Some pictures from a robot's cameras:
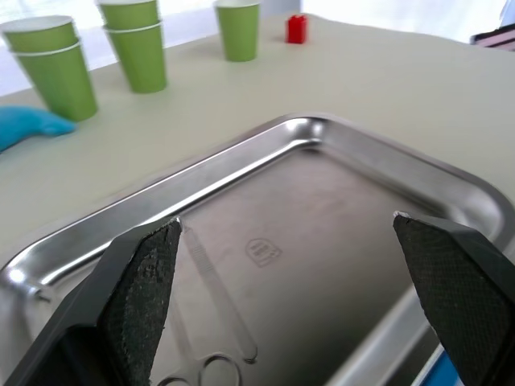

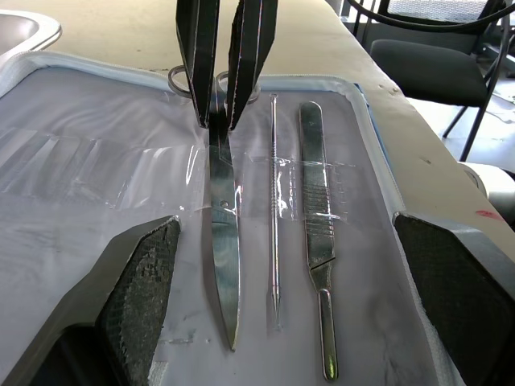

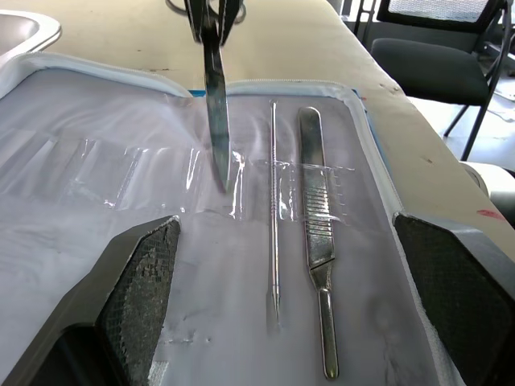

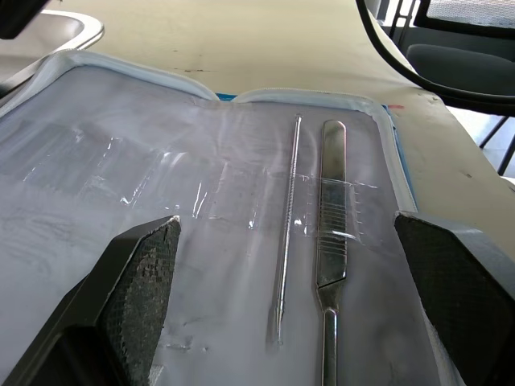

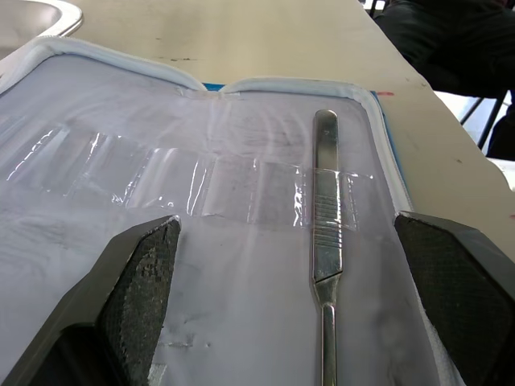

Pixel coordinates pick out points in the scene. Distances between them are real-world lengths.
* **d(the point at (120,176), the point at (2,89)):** 9.7 cm
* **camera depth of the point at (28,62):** 17.1 cm
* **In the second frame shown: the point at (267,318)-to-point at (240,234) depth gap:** 2.0 cm
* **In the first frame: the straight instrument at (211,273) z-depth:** 21.8 cm
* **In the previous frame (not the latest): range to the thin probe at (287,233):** 10.9 cm
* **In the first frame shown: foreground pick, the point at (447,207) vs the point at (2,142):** the point at (447,207)
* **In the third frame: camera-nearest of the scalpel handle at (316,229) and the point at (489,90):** the scalpel handle at (316,229)
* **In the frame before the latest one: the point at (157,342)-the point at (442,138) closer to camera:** the point at (157,342)
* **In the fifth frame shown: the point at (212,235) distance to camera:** 10.6 cm
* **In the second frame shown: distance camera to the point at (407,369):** 7.7 cm
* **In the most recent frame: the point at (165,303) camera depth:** 8.5 cm
